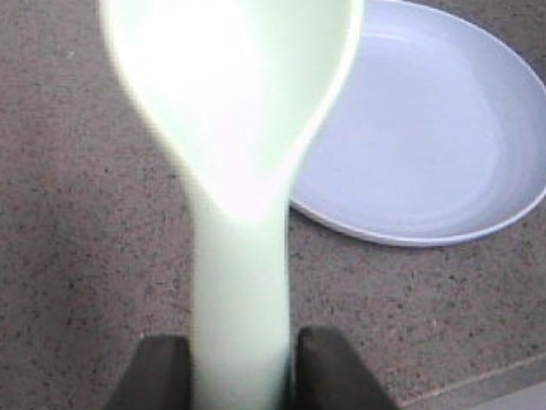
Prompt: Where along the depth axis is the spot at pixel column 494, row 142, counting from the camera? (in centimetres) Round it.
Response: Depth: 60 centimetres.

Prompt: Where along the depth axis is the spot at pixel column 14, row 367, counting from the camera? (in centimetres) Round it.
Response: Depth: 47 centimetres.

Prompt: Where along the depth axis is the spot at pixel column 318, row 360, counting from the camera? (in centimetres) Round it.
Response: Depth: 11 centimetres.

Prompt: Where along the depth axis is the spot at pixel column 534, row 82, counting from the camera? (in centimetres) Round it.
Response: Depth: 61 centimetres.

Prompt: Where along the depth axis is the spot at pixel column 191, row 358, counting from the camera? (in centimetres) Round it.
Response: Depth: 11 centimetres.

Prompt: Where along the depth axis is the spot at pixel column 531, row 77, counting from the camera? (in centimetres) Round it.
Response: Depth: 61 centimetres.

